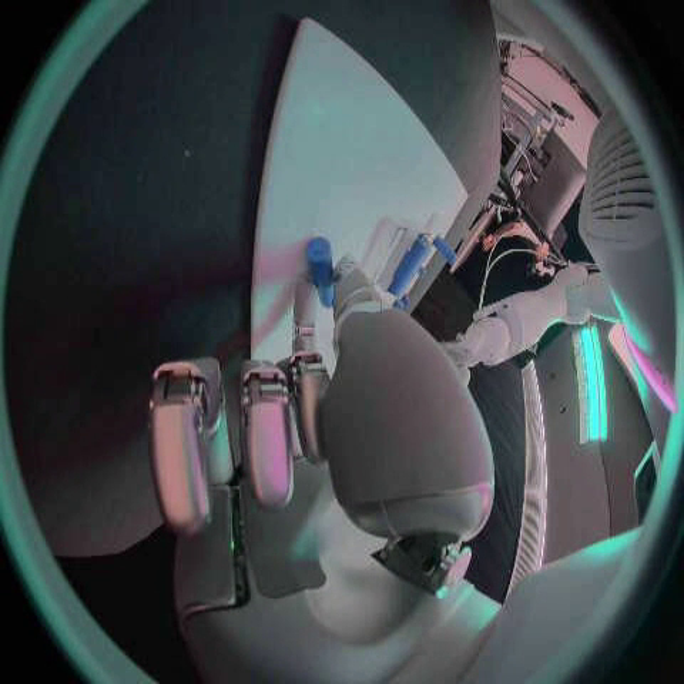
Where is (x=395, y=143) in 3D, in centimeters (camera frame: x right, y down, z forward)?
(3.6, -9.7, 9.0)

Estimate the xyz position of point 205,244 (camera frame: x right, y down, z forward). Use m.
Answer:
(-0.053, -0.032, 0.064)

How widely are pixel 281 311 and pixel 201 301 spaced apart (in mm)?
55

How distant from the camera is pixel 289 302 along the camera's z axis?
0.128m

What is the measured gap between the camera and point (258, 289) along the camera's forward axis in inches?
3.88

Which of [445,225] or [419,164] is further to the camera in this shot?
[445,225]

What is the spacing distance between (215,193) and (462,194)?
34.1 centimetres

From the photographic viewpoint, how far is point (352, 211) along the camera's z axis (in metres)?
0.110

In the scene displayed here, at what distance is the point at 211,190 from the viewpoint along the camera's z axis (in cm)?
5.2

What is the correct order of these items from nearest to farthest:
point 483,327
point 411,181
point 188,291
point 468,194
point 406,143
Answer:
point 188,291
point 406,143
point 411,181
point 468,194
point 483,327

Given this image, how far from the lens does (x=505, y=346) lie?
32.0 cm

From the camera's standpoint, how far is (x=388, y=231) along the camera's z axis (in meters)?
0.147

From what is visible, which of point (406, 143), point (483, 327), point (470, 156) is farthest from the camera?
point (483, 327)

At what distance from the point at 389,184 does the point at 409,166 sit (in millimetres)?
23

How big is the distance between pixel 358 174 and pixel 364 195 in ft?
0.053

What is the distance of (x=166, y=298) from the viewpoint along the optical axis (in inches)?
2.45

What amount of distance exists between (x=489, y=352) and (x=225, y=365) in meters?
0.463

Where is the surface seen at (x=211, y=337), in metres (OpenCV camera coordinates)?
(-0.072, -0.002, 0.097)

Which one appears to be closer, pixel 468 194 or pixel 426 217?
pixel 426 217

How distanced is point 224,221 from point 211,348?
0.209 ft

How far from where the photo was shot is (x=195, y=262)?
65 millimetres

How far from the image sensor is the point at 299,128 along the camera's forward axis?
0.183ft

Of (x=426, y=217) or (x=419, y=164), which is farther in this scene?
(x=426, y=217)
